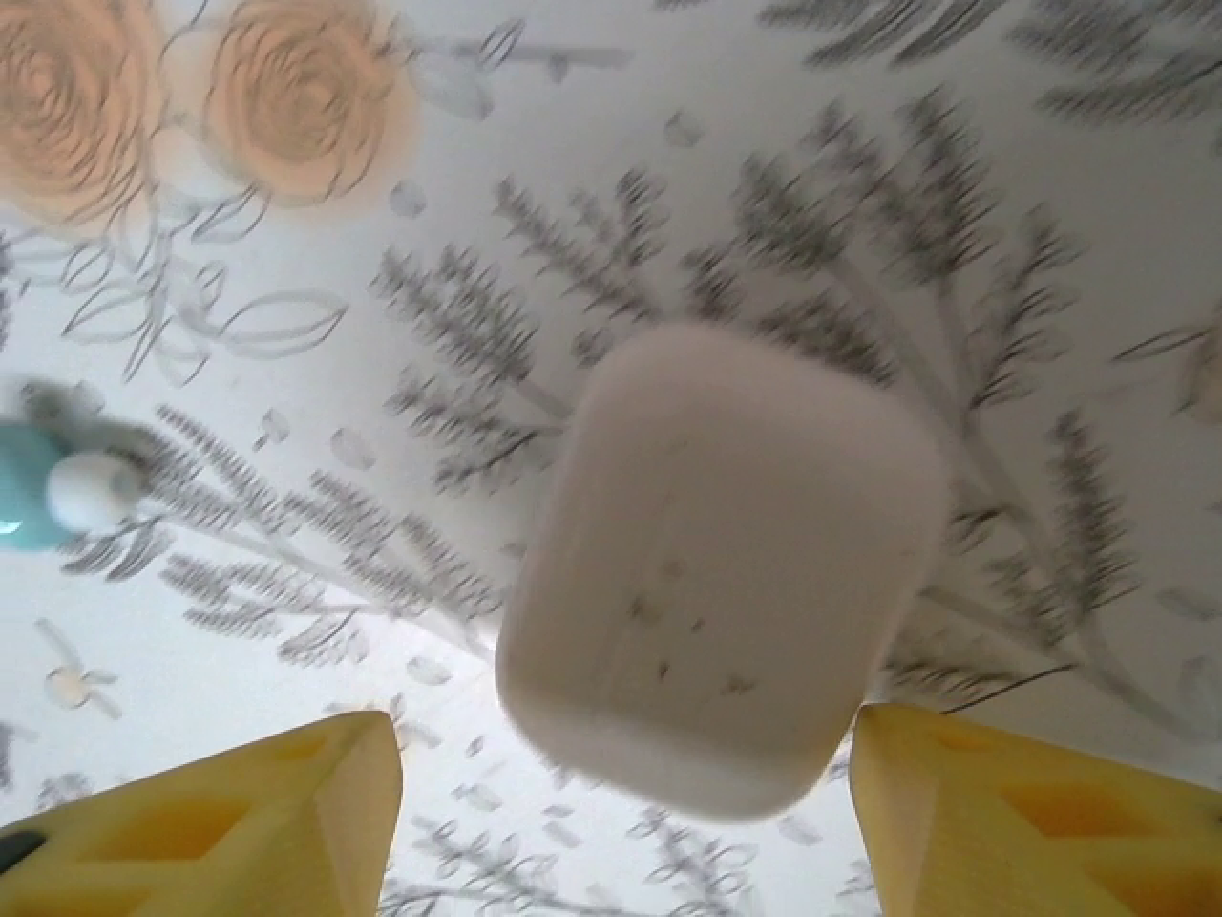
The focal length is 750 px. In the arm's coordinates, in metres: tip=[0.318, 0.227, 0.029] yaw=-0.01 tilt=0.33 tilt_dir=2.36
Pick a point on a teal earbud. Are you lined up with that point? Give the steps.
Teal earbud: pixel (48, 488)
Going straight down, the gripper lands at: (626, 742)
Error right in the image ≈ -0.092 m
Error up in the image ≈ 0.028 m
Image right, in the arm's axes = (cos(yaw), sin(yaw)) = (cos(-0.01), sin(-0.01)) = (1.000, -0.010)
Image up, in the arm's axes = (-sin(yaw), cos(yaw)) = (0.010, 1.000)
Move = error right × image right + error up × image up = -0.092 × (1.000, -0.010) + 0.028 × (0.010, 1.000) = (-0.092, 0.029) m
New position = tip + move = (0.318, 0.227) + (-0.092, 0.029) = (0.226, 0.256) m
Distance to move = √((-0.092)² + 0.029²) = 0.096 m
Lined up (within 0.02 m)? 0.096 ≥ 0.02, so no
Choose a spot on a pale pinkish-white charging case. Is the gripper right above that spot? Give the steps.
Pale pinkish-white charging case: pixel (726, 562)
Going straight down, the gripper lands at: (626, 742)
Error right in the image ≈ 0.012 m
Error up in the image ≈ 0.025 m
Image right, in the arm's axes = (cos(yaw), sin(yaw)) = (cos(-0.01), sin(-0.01)) = (1.000, -0.010)
Image up, in the arm's axes = (-sin(yaw), cos(yaw)) = (0.010, 1.000)
Move = error right × image right + error up × image up = 0.012 × (1.000, -0.010) + 0.025 × (0.010, 1.000) = (0.012, 0.025) m
New position = tip + move = (0.318, 0.227) + (0.012, 0.025) = (0.330, 0.252) m
Distance to move = √(0.012² + 0.025²) = 0.028 m
Lined up (within 0.02 m)? 0.028 ≥ 0.02, so no
